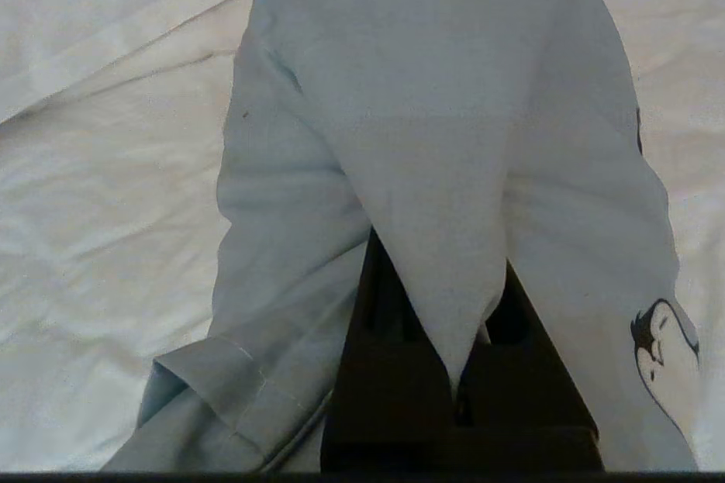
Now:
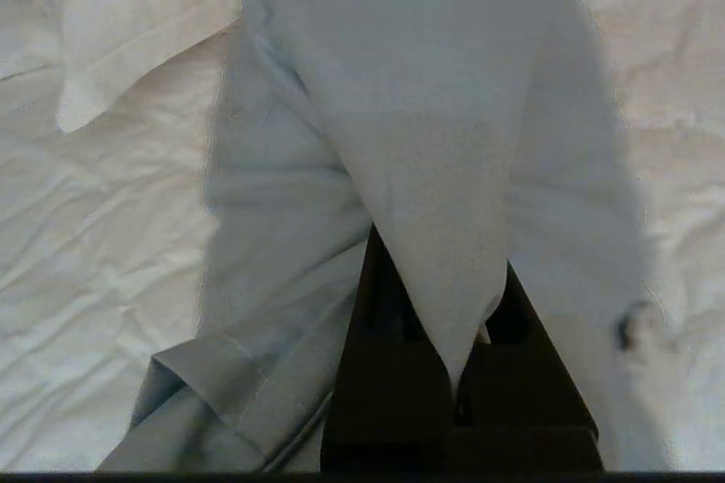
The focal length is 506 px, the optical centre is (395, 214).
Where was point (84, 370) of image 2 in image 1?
out of view
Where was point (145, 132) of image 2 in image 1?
out of view
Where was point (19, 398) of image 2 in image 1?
out of view
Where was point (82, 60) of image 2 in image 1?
out of view
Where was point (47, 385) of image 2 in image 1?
out of view
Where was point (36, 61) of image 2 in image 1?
out of view
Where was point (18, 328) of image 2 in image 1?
out of view
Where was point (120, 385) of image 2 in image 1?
out of view
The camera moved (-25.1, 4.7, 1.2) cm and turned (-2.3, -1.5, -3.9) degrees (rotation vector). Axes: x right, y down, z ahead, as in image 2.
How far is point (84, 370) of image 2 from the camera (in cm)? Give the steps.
In image 1: out of view, so can't triangulate
Estimated depth ~ 51.5 cm
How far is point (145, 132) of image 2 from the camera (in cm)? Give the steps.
In image 1: out of view, so can't triangulate
Estimated depth ~ 73.9 cm
